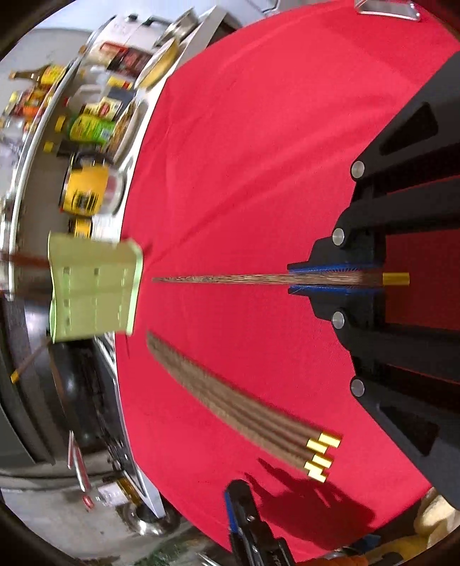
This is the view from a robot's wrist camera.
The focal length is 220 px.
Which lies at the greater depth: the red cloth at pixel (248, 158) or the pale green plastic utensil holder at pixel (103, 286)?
The pale green plastic utensil holder
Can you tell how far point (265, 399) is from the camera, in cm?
14.9 cm
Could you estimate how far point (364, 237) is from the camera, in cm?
6.5 cm
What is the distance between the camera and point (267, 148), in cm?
14.8 cm
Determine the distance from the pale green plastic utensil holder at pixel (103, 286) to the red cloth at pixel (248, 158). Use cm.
23.3 cm
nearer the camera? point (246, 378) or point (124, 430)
Point (246, 378)
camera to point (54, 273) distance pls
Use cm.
18.8 cm
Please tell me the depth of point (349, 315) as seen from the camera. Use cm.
7.0 cm
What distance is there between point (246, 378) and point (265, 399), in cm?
2.3 cm
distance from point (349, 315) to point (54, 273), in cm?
28.5 cm
